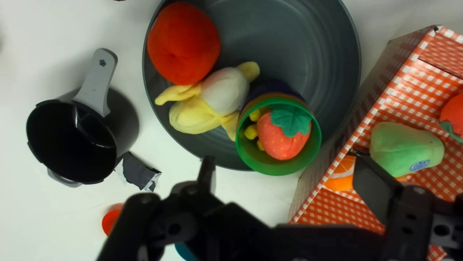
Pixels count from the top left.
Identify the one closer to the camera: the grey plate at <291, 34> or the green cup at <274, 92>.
The green cup.
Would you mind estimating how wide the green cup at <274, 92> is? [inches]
3 inches.
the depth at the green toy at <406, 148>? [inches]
12 inches.
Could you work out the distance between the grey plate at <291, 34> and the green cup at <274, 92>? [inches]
4 inches.
